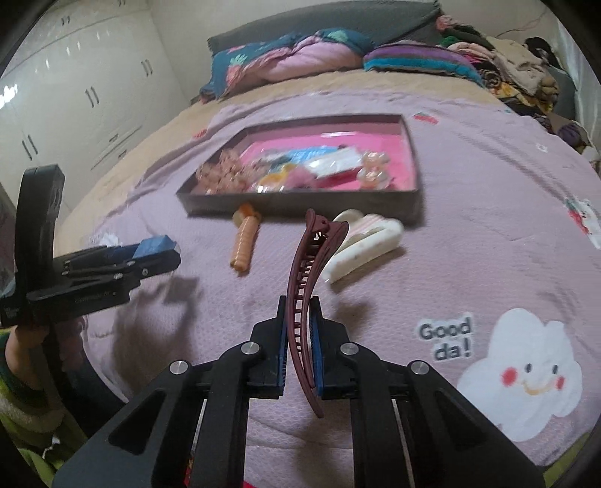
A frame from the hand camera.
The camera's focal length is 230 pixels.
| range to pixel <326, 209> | 23 centimetres |
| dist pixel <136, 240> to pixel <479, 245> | 46 centimetres |
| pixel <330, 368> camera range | 7 centimetres |
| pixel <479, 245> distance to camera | 17 centimetres |
